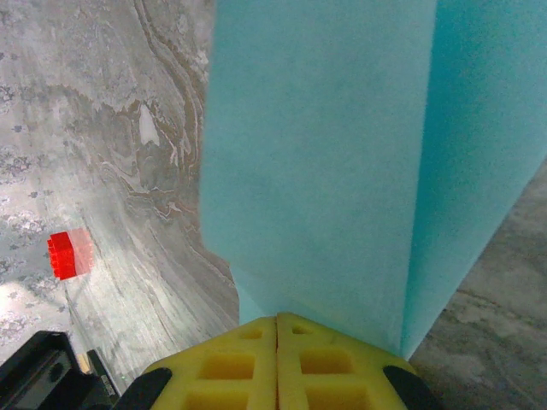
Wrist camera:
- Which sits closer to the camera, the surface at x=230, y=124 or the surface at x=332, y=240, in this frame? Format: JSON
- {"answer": "surface at x=332, y=240"}
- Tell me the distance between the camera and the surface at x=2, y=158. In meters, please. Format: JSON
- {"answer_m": 0.553}
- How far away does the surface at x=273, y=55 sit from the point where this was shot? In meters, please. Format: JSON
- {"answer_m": 0.077}
